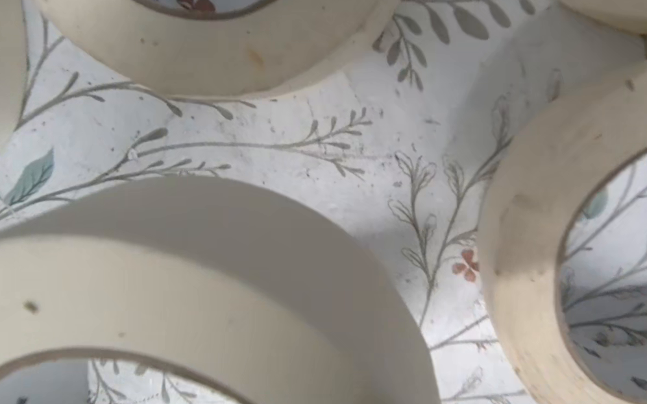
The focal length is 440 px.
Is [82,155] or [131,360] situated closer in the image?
[131,360]

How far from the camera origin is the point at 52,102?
0.593ft

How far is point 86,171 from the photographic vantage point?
0.183 meters

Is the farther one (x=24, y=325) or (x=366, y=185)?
(x=366, y=185)

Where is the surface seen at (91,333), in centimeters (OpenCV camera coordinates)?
(-3.5, 2.0, 7.5)

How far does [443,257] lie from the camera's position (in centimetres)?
16.1

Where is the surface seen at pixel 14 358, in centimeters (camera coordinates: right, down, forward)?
(-4.9, 2.4, 8.0)

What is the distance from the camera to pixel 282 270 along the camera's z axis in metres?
0.072

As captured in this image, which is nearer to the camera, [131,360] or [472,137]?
[131,360]

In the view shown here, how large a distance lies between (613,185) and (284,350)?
0.446 feet

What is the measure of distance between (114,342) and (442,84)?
12.1 cm

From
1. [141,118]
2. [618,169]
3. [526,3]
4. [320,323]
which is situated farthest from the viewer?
[141,118]

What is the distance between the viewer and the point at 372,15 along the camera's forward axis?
119mm

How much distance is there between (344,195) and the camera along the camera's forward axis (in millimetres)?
164

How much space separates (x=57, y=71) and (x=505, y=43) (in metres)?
0.158

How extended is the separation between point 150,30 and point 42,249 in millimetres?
75

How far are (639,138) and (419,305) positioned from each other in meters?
0.094

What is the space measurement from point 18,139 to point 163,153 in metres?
0.055

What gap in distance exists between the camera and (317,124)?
0.161 m

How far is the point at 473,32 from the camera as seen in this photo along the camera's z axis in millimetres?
144

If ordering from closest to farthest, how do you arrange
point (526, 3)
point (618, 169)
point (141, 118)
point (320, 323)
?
point (320, 323)
point (618, 169)
point (526, 3)
point (141, 118)

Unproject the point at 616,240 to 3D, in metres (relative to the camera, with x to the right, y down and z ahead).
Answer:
(0.109, 0.013, 0.146)

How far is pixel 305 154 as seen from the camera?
0.164 metres
